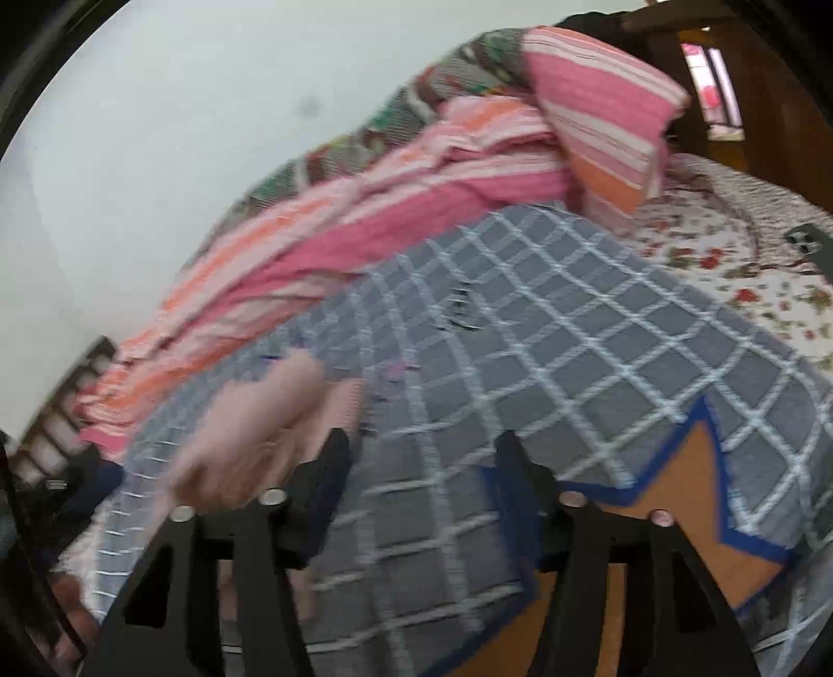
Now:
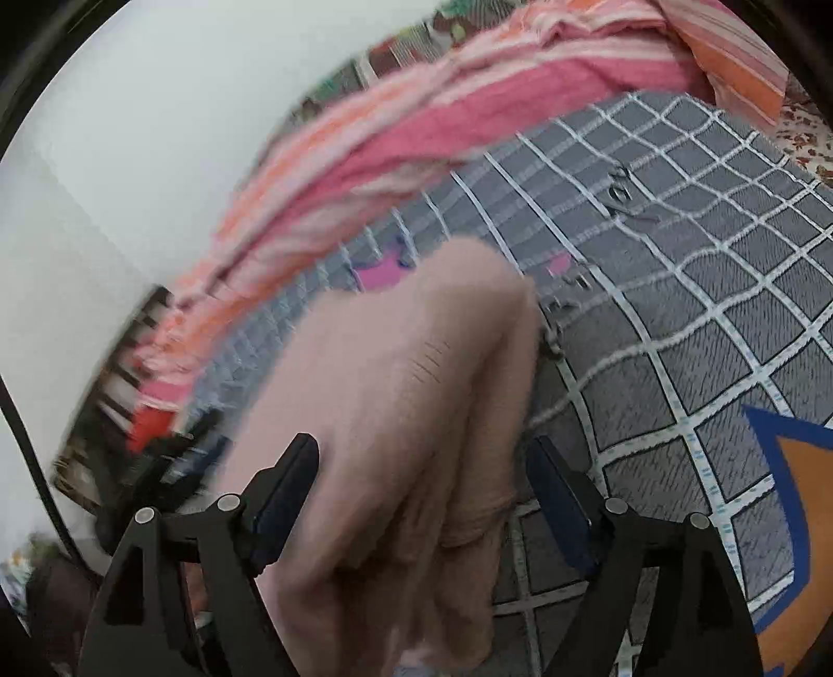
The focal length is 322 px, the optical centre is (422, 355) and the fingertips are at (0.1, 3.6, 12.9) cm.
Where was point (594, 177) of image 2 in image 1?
[445, 293]
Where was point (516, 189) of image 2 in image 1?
[388, 303]
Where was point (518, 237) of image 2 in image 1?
[381, 343]
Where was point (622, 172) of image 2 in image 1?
[466, 287]
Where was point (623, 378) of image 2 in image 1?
[397, 447]
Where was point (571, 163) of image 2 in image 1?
[436, 279]
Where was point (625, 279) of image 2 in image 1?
[431, 379]
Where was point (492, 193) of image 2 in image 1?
[374, 305]
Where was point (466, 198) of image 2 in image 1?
[353, 308]
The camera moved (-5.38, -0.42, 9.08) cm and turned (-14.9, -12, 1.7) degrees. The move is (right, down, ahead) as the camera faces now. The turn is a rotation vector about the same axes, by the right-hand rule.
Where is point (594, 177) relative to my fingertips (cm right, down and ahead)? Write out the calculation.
Match in image 1: (445, 293)
Lens distortion: too large to triangulate
Depth by eye ≈ 20.8 cm
Right of the camera ≈ 14.2 cm
Down from the camera ≈ -14.7 cm
Offset = (right, down, depth) − fingertips = (14.2, -14.7, 20.8) − (0.1, 3.6, 12.9) = (14.1, -18.3, 7.9) cm
Between the fingers? no
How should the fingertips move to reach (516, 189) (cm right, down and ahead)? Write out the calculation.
Match in image 1: (388, 303)
Lens distortion: too large to triangulate
Depth by eye ≈ 26.5 cm
Right of the camera ≈ 8.9 cm
Down from the camera ≈ -15.7 cm
Offset = (right, down, depth) − fingertips = (8.9, -15.7, 26.5) − (0.1, 3.6, 12.9) = (8.8, -19.3, 13.6) cm
Between the fingers? no
